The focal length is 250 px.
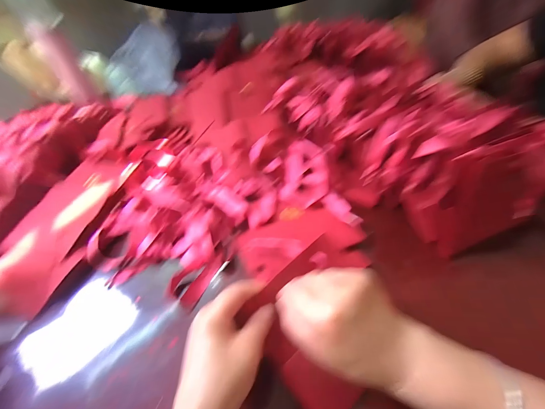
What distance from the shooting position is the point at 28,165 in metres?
0.48

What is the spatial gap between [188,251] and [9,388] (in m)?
0.29

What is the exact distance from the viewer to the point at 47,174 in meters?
0.50

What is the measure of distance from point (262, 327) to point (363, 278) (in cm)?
10.0

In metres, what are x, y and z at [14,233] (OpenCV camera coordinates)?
(-0.432, 0.049, 0.412)

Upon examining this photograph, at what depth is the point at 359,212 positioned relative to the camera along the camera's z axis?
388 mm

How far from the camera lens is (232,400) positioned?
176 mm

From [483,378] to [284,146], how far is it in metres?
0.38

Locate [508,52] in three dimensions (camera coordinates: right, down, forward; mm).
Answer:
(596, -383, 617)

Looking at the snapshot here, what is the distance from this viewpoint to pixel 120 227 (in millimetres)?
405

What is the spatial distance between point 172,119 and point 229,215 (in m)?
0.29

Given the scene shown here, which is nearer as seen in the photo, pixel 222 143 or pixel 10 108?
pixel 222 143

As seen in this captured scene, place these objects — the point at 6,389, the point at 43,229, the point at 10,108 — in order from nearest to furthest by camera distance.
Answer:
the point at 6,389, the point at 43,229, the point at 10,108

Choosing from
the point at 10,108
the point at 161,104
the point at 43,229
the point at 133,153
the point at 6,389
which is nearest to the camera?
the point at 6,389

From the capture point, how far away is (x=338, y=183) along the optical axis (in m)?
0.40

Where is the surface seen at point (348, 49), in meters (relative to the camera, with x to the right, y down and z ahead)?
(0.227, -0.459, 0.725)

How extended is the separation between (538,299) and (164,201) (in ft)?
1.73

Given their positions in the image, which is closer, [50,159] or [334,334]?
[334,334]

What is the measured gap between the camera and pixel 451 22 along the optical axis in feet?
3.16

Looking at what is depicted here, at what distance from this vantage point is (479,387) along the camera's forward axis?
0.17m

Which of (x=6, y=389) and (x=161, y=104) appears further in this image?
(x=161, y=104)

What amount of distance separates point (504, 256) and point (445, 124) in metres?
0.20

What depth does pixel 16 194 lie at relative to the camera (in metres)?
0.44
